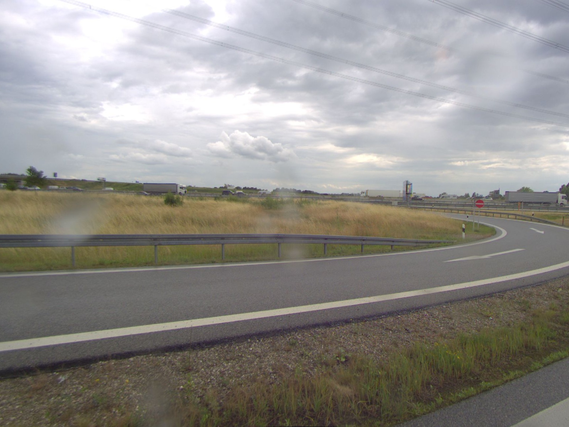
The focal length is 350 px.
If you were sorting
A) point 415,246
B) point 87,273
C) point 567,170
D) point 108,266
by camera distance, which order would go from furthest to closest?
point 567,170, point 415,246, point 108,266, point 87,273

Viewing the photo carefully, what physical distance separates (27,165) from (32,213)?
238ft

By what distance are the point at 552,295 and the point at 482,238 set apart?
1471cm

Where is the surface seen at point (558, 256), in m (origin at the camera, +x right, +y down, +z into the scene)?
(9.22, 1.39, 11.23)

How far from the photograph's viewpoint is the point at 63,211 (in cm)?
1980

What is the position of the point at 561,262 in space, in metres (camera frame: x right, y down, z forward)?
(8.13, 1.39, 9.80)

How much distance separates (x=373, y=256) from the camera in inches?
459

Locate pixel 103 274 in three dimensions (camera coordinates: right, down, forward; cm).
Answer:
(-478, 156, 958)

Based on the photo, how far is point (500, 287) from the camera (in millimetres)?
6607

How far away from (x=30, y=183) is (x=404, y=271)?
91439 mm

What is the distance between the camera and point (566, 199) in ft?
95.1

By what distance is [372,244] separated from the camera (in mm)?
17212

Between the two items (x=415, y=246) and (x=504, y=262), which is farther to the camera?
(x=415, y=246)

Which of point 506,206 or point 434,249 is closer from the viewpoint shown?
point 434,249

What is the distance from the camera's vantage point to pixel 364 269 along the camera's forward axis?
876 cm

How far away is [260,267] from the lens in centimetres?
903

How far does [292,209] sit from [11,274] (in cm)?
3736

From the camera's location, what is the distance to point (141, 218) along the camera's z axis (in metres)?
20.5

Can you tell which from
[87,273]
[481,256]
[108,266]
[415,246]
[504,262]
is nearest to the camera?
[87,273]

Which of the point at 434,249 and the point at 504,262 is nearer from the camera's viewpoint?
the point at 504,262

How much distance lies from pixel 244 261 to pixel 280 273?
2.30 metres

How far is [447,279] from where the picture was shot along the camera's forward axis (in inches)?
280

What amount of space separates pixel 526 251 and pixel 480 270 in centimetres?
674
